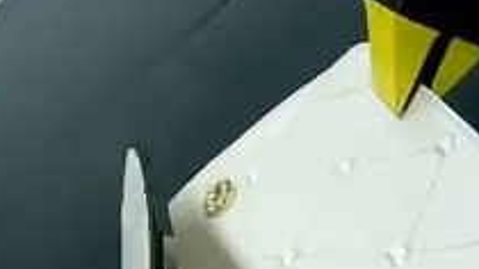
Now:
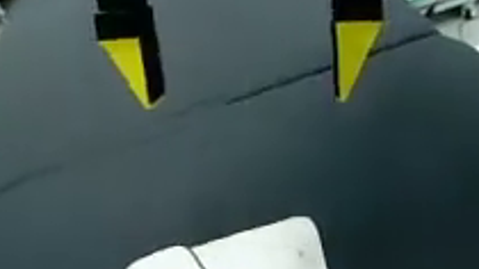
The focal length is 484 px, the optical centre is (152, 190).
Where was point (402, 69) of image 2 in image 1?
out of view
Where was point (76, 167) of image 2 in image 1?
[66, 158]
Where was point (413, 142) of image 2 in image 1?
out of view
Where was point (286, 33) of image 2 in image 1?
out of view
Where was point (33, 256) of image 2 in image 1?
out of view
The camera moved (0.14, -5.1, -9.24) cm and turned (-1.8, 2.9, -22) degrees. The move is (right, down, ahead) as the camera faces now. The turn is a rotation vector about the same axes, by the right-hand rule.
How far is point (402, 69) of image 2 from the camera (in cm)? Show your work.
Same point in image 1: out of view, so can't triangulate
Depth ≈ 45.2 cm
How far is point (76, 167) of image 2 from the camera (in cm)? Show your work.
Same point in image 1: (66, 158)
Lens distortion: small
Without the rotation = (66, 158) rotated by (1.8, -2.9, 22) degrees = (62, 108)
Disparity in y = 108 − 167 = -59 px
Pixels from centre = 108 − 190 = -82 px
Depth = (focal length × move down − pixels from centre × move ahead) ÷ disparity = (484 × (-5.1) − (-82) × (-9.24)) ÷ (-59) = (-2468.4 − 757.68) ÷ (-59) = -3226.08 ÷ (-59) = 54.7 cm
